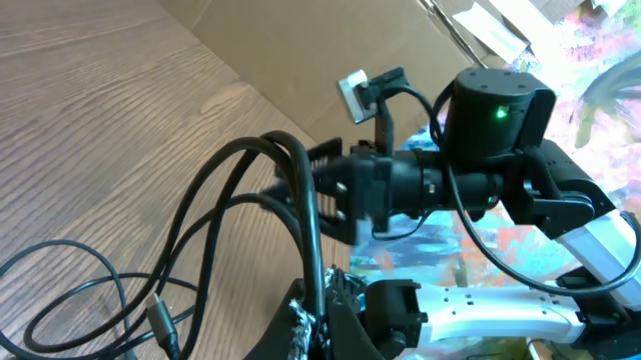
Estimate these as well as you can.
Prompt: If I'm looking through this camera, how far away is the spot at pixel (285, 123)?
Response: 34.3 in.

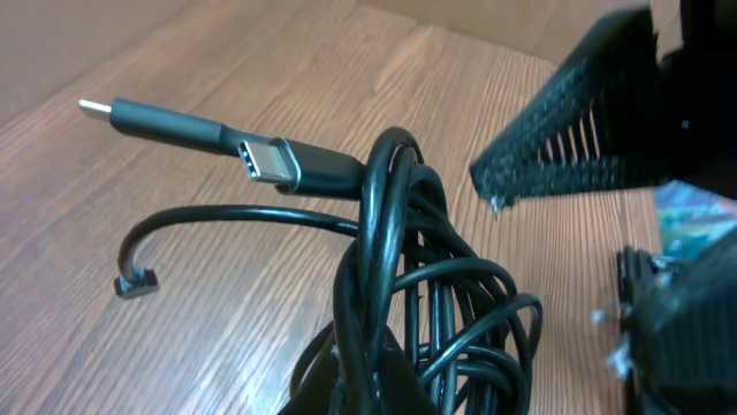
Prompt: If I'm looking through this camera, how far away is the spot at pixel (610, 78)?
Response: 4.9 in.

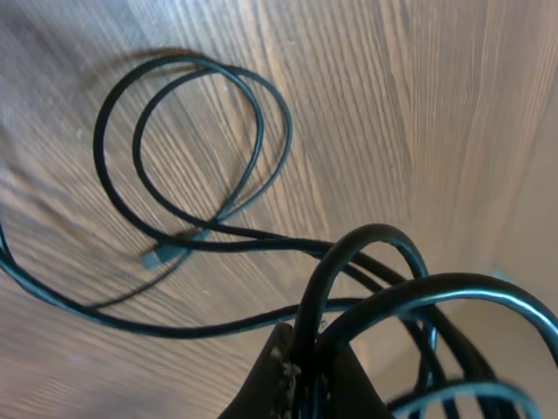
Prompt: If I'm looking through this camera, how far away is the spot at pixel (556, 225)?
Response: 23.9 in.

